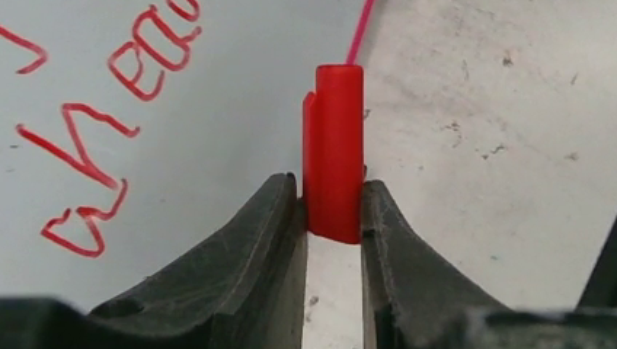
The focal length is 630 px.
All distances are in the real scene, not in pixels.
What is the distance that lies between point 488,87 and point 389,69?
0.061m

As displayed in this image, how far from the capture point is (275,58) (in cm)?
31.0

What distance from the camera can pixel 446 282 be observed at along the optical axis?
0.085 m

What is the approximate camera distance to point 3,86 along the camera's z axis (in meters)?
0.227

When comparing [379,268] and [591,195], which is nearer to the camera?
[379,268]

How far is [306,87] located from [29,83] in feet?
0.446

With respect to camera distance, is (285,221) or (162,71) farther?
(162,71)

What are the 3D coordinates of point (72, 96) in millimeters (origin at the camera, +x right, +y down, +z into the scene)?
(-90, -30, 244)

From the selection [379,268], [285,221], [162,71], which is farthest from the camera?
[162,71]

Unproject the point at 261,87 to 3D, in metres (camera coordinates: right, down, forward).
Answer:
(-0.022, -0.042, 0.305)

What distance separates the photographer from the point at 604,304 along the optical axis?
34.6 cm

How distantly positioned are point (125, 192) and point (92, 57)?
5.6 cm

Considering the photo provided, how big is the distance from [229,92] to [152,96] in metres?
0.039

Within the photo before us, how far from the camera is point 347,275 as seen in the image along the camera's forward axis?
0.351 metres

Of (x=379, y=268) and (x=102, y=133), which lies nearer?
(x=379, y=268)

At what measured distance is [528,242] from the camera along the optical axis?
351mm

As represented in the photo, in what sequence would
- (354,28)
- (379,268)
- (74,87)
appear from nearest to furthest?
(379,268) < (74,87) < (354,28)

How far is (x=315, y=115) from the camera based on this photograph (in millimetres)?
136

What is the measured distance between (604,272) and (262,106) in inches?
8.38

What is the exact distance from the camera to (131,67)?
259 millimetres

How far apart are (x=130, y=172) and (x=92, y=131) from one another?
0.023 metres

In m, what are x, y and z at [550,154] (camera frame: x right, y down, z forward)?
(0.143, -0.011, 0.361)

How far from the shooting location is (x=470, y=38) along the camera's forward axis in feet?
1.241
